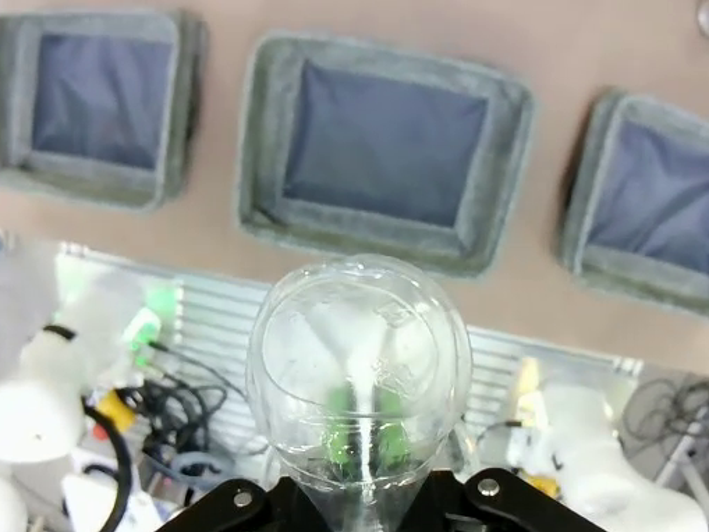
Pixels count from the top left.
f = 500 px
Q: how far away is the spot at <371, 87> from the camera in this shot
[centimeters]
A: Approx. 53.6 centimeters.
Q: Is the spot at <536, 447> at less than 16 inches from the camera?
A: No.
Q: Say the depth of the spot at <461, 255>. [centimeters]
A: Approx. 58.7 centimeters.
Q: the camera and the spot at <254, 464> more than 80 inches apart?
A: No.
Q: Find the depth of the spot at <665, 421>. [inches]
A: Approx. 67.1 inches.
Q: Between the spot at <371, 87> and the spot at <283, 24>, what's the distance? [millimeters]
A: Approx. 123 millimeters.
